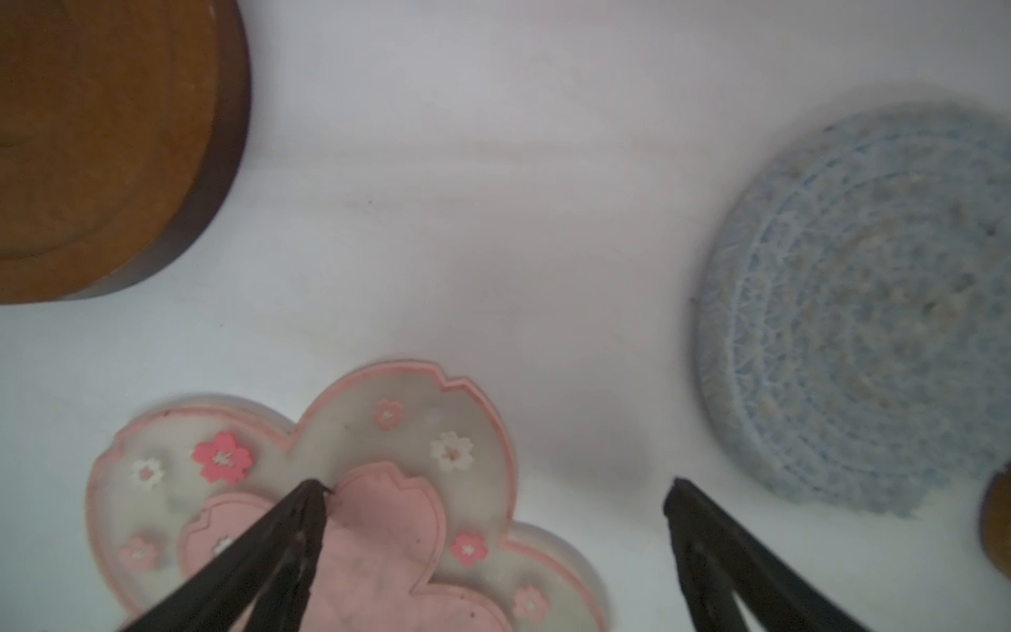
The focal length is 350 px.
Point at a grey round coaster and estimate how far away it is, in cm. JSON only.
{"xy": [875, 328], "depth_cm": 9.6}
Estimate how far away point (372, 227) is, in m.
0.094
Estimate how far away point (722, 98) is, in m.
0.094
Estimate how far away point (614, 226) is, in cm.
9.5
